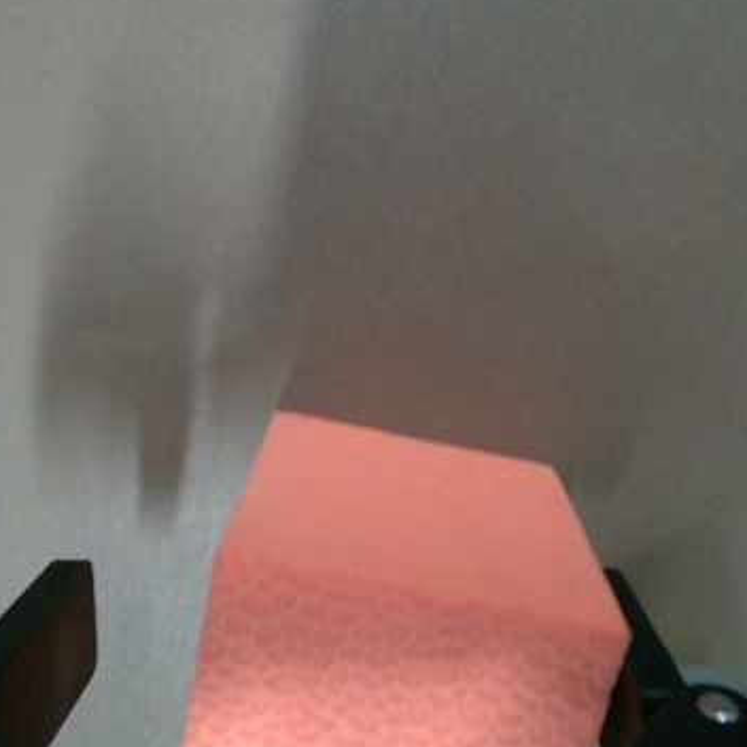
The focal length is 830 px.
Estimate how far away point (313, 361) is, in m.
0.171
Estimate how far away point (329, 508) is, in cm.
13.2
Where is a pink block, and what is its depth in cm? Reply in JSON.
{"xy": [417, 629], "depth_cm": 11.4}
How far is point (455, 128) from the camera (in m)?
0.163
